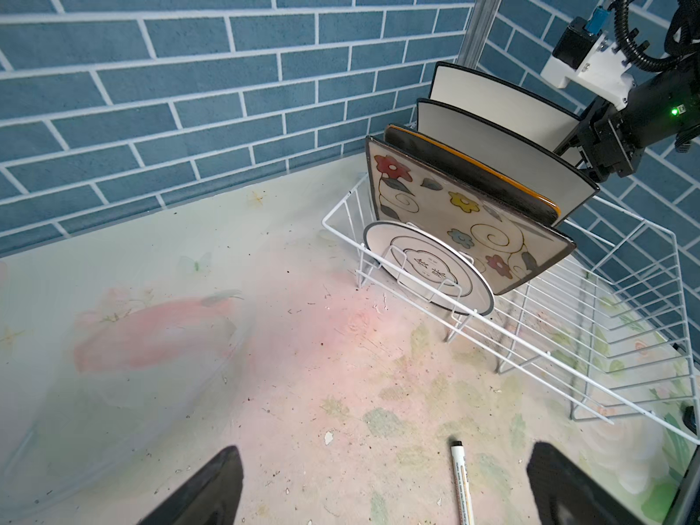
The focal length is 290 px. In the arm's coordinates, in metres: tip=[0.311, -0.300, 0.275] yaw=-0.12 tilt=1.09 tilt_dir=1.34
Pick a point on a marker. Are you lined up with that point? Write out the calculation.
Marker: pixel (460, 481)
Where the gripper would land if lowered vertically: (330, 495)
Error right in the picture ≈ 0.142 m
Error up in the picture ≈ 0.010 m
Picture right, in the arm's axes = (cos(yaw), sin(yaw)) = (cos(-0.12), sin(-0.12)) = (0.993, -0.120)
Picture up, in the arm's axes = (-sin(yaw), cos(yaw)) = (0.120, 0.993)
Move = error right · picture right + error up · picture up = 0.142 · (0.993, -0.120) + 0.010 · (0.120, 0.993) = (0.142, -0.007) m
New position = tip + move = (0.311, -0.300) + (0.142, -0.007) = (0.453, -0.307) m
Length of the move = √(0.142² + (-0.007)²) = 0.142 m
Lined up (within 0.02 m)? 0.142 ≥ 0.02, so no
